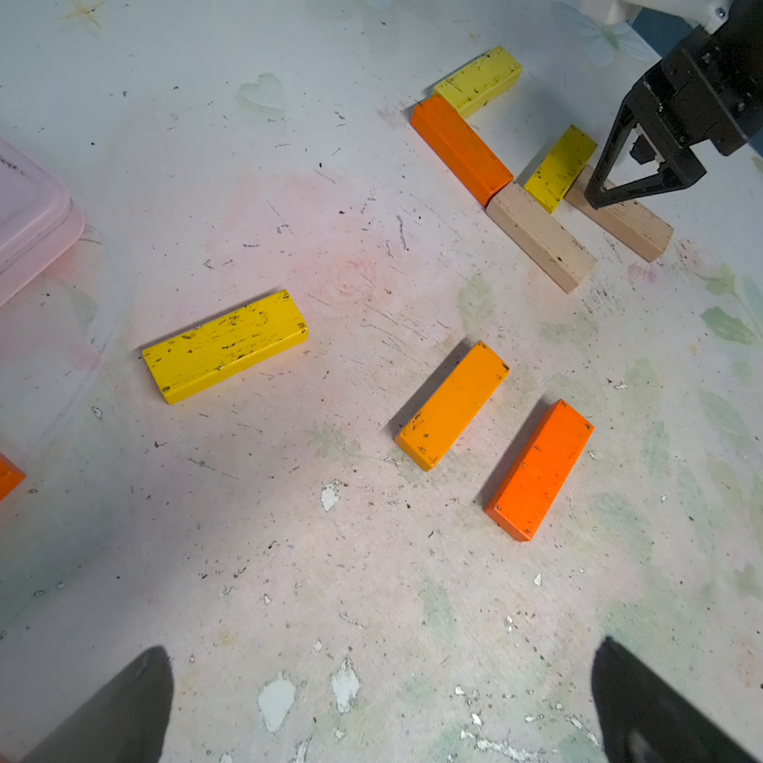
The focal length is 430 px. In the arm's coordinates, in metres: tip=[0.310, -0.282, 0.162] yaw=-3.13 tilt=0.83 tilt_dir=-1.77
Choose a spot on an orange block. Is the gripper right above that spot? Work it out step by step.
Orange block: pixel (520, 504)
Spot straight below the gripper: (322, 599)
Gap right in the image: about 0.114 m
Gap up in the image: about 0.048 m
Image right, in the arm's axes = (cos(yaw), sin(yaw)) = (cos(-3.13), sin(-3.13)) = (-1.000, -0.012)
Image up, in the arm's axes = (-sin(yaw), cos(yaw)) = (0.012, -1.000)
Move = gap right * image right + gap up * image up = 0.114 * (-1.000, -0.012) + 0.048 * (0.012, -1.000) = (-0.113, -0.049) m
New position = tip + move = (0.310, -0.282) + (-0.113, -0.049) = (0.197, -0.331) m
Distance to move = sqrt((-0.113)^2 + (-0.049)^2) = 0.123 m
Lined up (within 0.02 m)? 0.123 >= 0.02, so no
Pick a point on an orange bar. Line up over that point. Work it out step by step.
Orange bar: pixel (453, 138)
Spot straight below the gripper: (322, 599)
Gap right in the image: about 0.081 m
Gap up in the image: about 0.297 m
Image right, in the arm's axes = (cos(yaw), sin(yaw)) = (cos(-3.13), sin(-3.13)) = (-1.000, -0.012)
Image up, in the arm's axes = (-sin(yaw), cos(yaw)) = (0.012, -1.000)
Move = gap right * image right + gap up * image up = 0.081 * (-1.000, -0.012) + 0.297 * (0.012, -1.000) = (-0.077, -0.298) m
New position = tip + move = (0.310, -0.282) + (-0.077, -0.298) = (0.233, -0.580) m
Distance to move = sqrt((-0.077)^2 + (-0.298)^2) = 0.308 m
Already lined up (within 0.02 m)? 0.308 >= 0.02, so no
